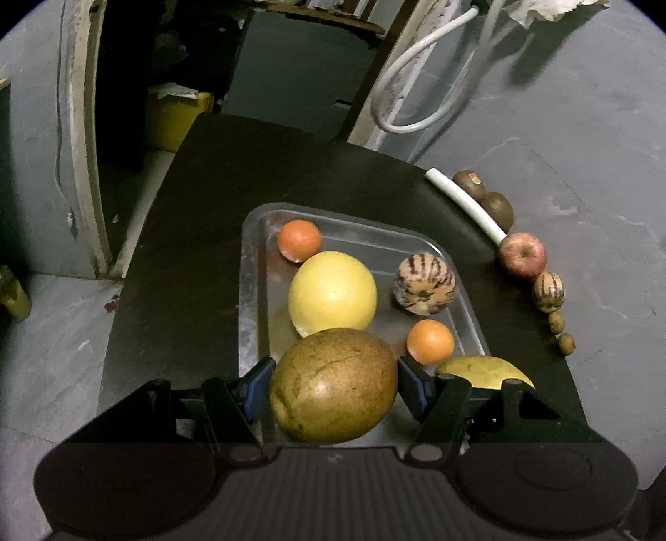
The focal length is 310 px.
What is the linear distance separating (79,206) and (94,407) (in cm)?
58.2

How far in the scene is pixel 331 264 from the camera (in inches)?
7.14

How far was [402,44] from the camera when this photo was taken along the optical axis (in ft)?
1.691

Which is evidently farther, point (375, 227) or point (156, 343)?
point (375, 227)

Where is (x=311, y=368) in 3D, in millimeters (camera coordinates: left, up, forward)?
(9, -30, 113)

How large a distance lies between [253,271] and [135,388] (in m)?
0.108

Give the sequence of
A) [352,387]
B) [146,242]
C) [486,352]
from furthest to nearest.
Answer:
[486,352]
[146,242]
[352,387]

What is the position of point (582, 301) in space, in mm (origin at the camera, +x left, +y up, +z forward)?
(-326, -17, 316)

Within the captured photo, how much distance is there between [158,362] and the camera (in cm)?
15.7

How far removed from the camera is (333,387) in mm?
108

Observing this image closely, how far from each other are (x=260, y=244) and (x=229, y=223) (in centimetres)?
4.0

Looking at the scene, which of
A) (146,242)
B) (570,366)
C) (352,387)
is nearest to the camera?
(352,387)

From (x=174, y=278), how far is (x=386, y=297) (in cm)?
16.8

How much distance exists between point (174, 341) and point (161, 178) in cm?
141.1

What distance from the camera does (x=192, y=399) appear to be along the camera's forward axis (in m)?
0.090

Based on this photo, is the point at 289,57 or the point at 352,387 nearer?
the point at 352,387

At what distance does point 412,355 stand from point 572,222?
33.0 cm

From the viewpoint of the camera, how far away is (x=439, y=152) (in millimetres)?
621

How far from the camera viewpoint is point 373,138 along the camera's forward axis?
0.692 meters

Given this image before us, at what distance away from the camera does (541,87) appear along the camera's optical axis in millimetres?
355

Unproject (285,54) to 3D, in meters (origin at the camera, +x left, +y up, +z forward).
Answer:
(0.158, 0.728, 0.750)

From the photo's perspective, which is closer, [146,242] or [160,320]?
[160,320]

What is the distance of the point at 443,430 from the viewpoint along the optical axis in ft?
0.233
